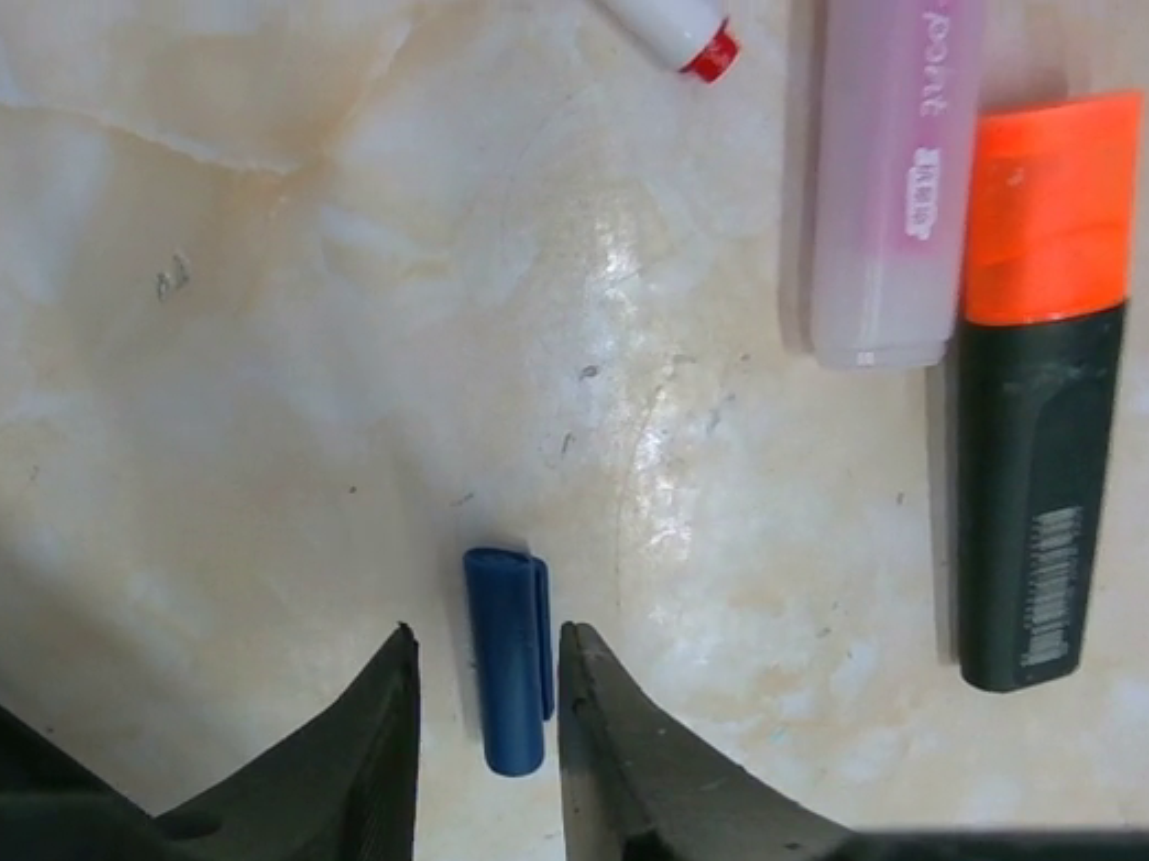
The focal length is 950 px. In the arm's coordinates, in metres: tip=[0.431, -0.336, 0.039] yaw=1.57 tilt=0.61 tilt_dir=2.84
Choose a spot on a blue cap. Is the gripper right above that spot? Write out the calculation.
Blue cap: at (509, 580)
Going straight down, the gripper lands at: (484, 625)
Offset right in the image ≈ 0.004 m
Offset up in the image ≈ 0.008 m
Image right, in the arm's axes = (cos(yaw), sin(yaw)) = (cos(1.57), sin(1.57)) = (0.001, 1.000)
Image up, in the arm's axes = (-sin(yaw), cos(yaw)) = (-1.000, 0.001)
Move = offset right * image right + offset up * image up = 0.004 * (0.001, 1.000) + 0.008 * (-1.000, 0.001) = (-0.008, 0.004) m
New position = tip + move = (0.431, -0.336) + (-0.008, 0.004) = (0.423, -0.332) m
Length of the move = sqrt((-0.008)^2 + 0.004^2) = 0.009 m
Lined up (within 0.02 m)? 0.009 < 0.02, so yes
